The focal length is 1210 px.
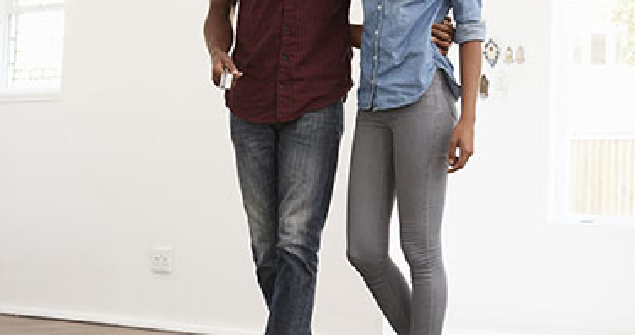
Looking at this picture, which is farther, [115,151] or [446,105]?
[115,151]

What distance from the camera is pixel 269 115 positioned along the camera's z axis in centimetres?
274

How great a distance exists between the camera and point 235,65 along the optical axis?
2.80m

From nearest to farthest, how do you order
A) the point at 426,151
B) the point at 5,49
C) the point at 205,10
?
the point at 426,151 → the point at 205,10 → the point at 5,49

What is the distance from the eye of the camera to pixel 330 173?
2769 mm

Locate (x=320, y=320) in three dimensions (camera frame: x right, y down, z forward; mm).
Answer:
(10, 588, 4678)

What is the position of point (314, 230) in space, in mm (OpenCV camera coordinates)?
(-6, 143, 2742)

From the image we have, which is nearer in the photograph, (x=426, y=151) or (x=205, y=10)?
(x=426, y=151)

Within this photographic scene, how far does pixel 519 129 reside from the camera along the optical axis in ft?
20.5

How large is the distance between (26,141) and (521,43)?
255 cm

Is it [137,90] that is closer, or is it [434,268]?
[434,268]

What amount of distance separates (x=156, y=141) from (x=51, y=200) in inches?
26.3

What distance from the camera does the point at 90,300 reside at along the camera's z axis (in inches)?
210

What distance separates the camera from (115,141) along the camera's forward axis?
5.30 m

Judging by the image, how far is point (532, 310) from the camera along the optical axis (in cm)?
614

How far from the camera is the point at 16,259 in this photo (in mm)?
5593

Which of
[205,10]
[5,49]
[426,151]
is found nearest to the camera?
[426,151]

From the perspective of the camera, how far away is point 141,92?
5227 mm

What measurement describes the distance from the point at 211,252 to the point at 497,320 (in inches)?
73.8

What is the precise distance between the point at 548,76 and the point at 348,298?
213cm

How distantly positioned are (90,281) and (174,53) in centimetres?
108

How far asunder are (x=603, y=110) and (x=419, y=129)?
3.80 m

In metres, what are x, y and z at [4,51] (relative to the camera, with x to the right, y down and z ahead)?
(-1.56, -0.57, 5.97)
